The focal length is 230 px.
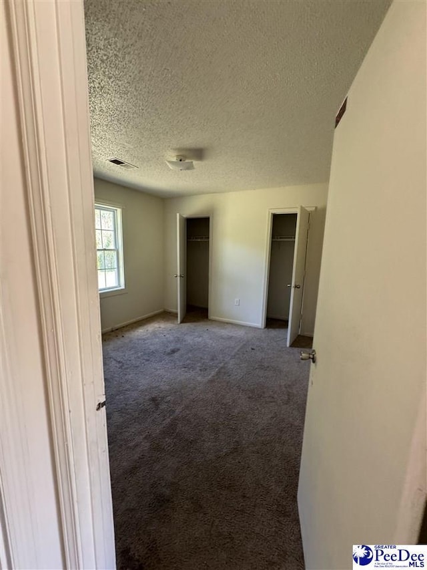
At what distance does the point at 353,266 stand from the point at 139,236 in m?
4.20

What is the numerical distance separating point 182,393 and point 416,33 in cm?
258

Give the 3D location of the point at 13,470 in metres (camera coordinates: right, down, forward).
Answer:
(-0.43, 0.40, 0.50)

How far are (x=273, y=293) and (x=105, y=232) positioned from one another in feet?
11.0

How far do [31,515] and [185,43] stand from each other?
6.09ft

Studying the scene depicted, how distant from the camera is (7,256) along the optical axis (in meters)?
0.46

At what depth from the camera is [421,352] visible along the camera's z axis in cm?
39

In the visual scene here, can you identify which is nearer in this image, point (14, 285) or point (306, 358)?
point (14, 285)

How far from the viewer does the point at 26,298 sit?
1.60 ft

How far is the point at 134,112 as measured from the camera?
5.65 ft

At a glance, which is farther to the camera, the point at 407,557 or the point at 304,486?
the point at 304,486

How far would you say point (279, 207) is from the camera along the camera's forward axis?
388 centimetres

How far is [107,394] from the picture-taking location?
91.0 inches

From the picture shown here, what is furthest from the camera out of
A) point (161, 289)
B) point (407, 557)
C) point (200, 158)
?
point (161, 289)

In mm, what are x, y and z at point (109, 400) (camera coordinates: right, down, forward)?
(-997, 1109, 2211)

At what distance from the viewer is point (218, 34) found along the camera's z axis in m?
1.08

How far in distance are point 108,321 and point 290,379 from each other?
3.00 m

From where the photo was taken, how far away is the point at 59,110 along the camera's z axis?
1.56ft

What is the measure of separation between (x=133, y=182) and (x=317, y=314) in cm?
359

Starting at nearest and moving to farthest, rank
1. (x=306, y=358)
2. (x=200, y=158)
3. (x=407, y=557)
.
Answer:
(x=407, y=557) < (x=306, y=358) < (x=200, y=158)

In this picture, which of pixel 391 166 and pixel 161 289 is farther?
pixel 161 289

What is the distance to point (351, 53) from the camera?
1181 mm

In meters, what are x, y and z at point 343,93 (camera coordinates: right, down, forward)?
(0.83, -1.22, 1.47)
